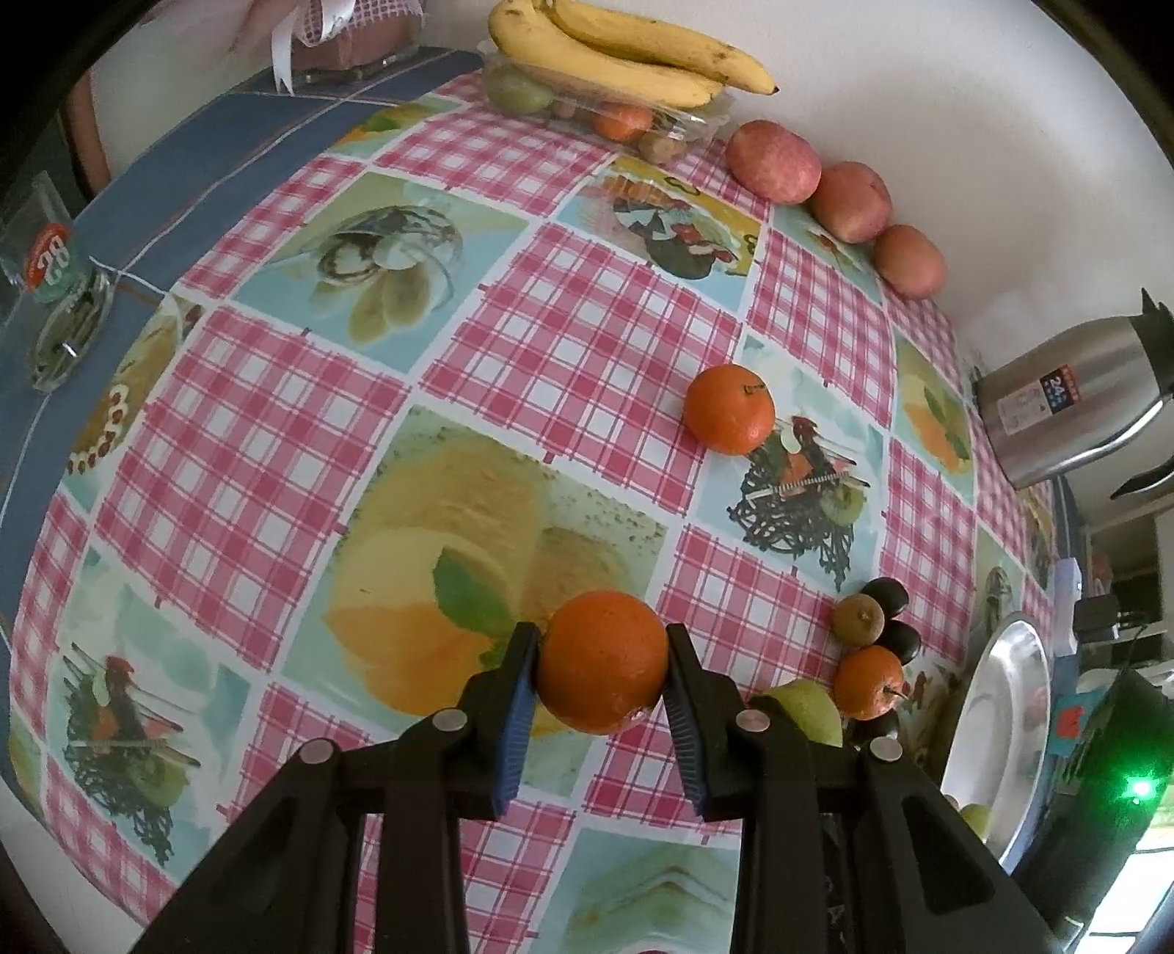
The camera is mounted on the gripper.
breadth of the mandarin at (605, 647): 2.9cm.
nearer of the mandarin at (605, 647) and the kiwi at (858, 617): The mandarin.
